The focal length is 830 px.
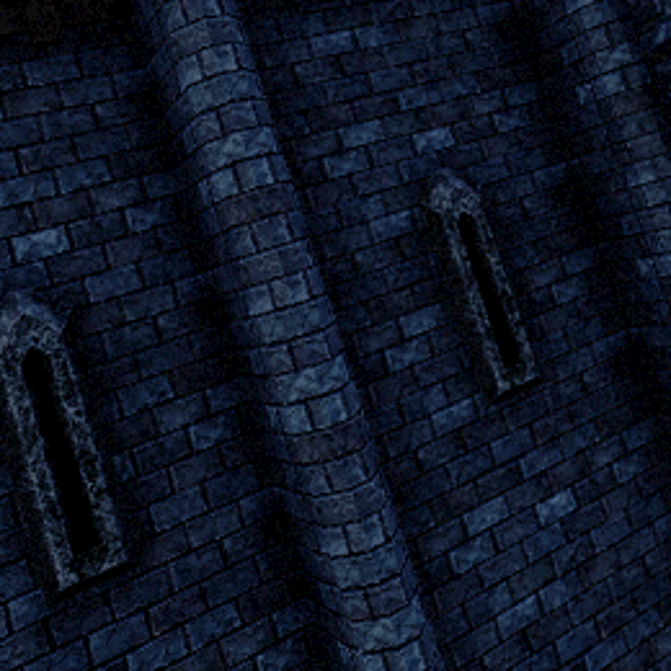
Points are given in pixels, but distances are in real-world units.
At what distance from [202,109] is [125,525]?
2.62 meters

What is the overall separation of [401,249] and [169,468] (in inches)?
92.1

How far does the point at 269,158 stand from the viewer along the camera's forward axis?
16.5ft

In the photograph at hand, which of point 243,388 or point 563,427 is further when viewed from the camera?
point 563,427

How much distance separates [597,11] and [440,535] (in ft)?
13.8

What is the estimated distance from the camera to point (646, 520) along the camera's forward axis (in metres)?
7.25

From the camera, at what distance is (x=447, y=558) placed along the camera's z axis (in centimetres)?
641

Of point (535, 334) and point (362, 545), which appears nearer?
point (362, 545)

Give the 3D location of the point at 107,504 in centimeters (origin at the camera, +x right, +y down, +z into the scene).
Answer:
(-141, 99, 526)

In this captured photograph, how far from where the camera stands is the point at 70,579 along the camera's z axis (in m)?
5.16

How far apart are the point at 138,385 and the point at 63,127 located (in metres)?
1.78

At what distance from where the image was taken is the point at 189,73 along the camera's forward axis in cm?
495

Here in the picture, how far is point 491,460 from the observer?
21.7ft

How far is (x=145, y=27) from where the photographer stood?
5284 millimetres

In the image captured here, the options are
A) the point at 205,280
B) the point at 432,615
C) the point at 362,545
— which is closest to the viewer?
the point at 362,545

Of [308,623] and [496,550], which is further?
[496,550]

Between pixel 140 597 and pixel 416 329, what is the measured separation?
104 inches

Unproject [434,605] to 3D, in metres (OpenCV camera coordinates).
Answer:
(0.68, 1.83, 6.35)

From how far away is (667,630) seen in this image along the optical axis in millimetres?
7267

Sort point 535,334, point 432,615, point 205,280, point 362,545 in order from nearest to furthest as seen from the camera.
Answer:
point 362,545, point 205,280, point 432,615, point 535,334

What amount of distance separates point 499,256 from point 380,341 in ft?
4.08

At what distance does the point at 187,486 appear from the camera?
559cm

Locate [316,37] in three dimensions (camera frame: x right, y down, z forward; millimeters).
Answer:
(-152, -2327, 6124)
